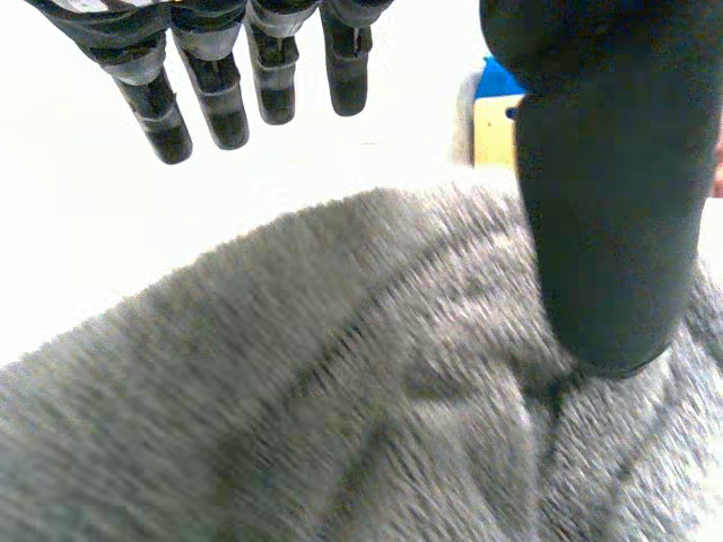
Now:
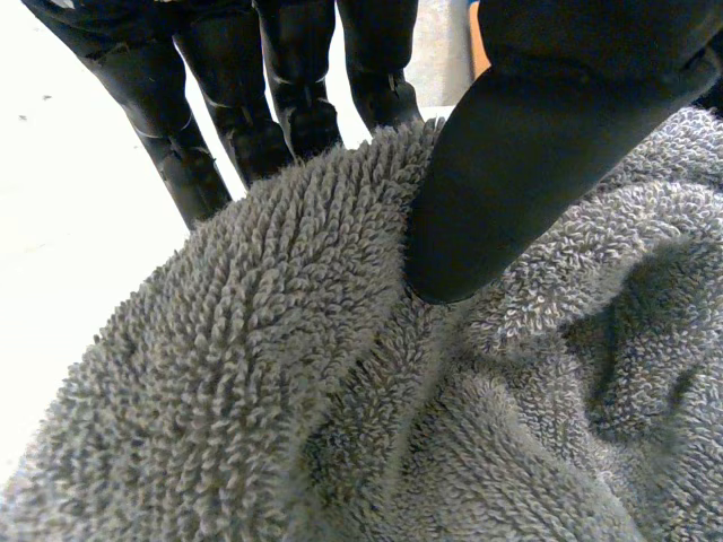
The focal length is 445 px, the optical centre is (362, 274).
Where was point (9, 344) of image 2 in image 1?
out of view
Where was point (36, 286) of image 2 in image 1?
out of view
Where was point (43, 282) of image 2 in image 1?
out of view
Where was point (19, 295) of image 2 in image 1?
out of view
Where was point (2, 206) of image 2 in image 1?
out of view
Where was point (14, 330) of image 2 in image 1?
out of view
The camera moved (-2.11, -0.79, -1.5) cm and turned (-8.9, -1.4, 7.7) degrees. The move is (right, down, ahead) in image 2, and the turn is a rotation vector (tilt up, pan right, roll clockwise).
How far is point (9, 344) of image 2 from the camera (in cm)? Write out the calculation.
Match in image 1: out of view, so can't triangulate
Depth ≈ 34.8 cm
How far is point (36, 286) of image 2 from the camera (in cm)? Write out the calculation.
Match in image 1: out of view, so can't triangulate
Depth ≈ 45.5 cm
